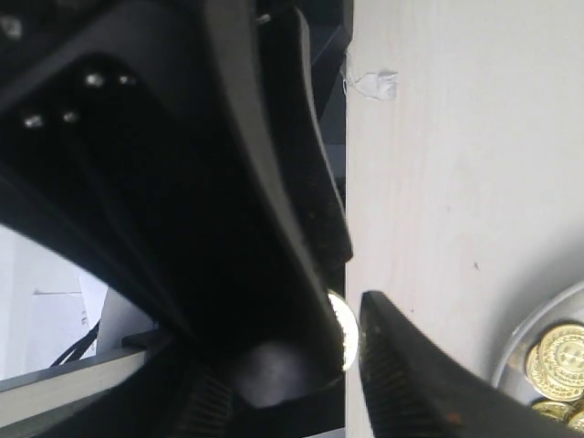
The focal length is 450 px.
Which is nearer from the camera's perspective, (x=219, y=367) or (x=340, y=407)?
(x=219, y=367)

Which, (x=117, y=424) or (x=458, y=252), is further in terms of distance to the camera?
(x=458, y=252)

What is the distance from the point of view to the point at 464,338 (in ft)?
0.922

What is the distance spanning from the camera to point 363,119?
0.326m

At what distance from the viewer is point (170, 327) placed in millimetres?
87

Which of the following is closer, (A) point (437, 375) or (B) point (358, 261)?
(A) point (437, 375)

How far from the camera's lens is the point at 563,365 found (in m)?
0.247

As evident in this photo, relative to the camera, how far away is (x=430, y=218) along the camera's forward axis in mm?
298

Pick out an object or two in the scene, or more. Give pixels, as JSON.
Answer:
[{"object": "bright coin", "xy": [349, 331]}]

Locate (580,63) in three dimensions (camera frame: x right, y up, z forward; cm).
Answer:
(17.2, 8.2, 26.9)

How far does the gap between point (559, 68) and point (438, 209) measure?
0.110 m

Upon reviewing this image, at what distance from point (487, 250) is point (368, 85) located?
5.52 inches

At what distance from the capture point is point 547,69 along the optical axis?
0.907ft

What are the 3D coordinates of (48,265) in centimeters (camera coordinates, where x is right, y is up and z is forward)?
(-25.7, -6.9, 48.2)

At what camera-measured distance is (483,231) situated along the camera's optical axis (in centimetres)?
28.3

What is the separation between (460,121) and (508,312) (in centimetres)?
12.3

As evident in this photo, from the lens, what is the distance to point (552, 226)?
0.266 meters
